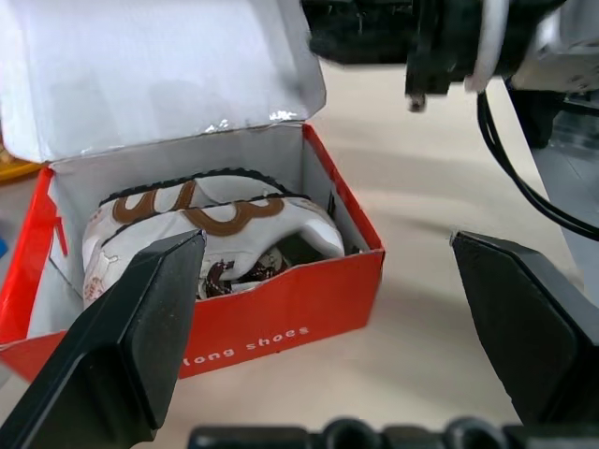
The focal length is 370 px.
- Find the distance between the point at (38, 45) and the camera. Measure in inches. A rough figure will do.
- Depth: 9 in.
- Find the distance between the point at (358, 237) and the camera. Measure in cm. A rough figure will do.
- Estimated at 23 cm.
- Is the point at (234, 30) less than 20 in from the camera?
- yes
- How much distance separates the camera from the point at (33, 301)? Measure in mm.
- Close to 190 mm.
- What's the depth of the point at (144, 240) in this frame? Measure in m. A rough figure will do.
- Depth: 0.21 m.
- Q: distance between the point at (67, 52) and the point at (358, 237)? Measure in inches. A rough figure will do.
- About 9 in.
